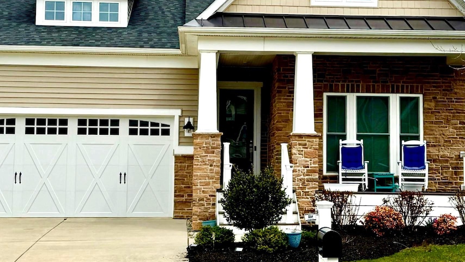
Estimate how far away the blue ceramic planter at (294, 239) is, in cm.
892.2
